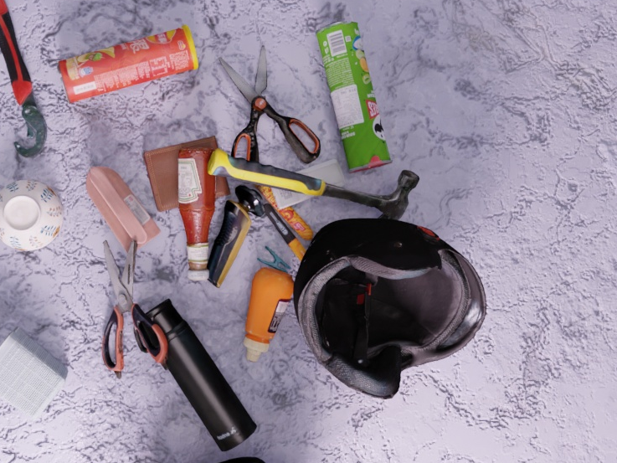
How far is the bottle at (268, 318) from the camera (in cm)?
121.1
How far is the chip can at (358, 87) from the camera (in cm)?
122.9
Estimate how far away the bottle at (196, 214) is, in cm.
119.0
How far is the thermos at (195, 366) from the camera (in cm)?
120.2
